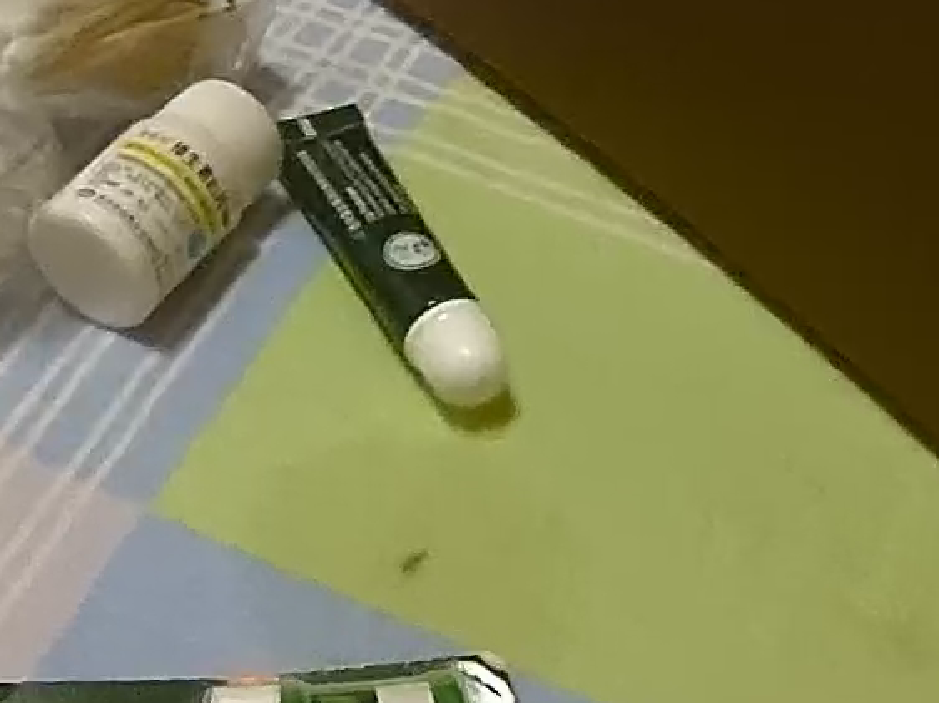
(1) With zero at the image's left edge, would a horizontal ruler reading at the white cap @ column 453, row 349 exceed one at the small white bottle @ column 166, row 191?
Solution: yes
(2) The small white bottle @ column 166, row 191 would end up on which side, right or left, if the picture were turned through 180°?
Solution: right
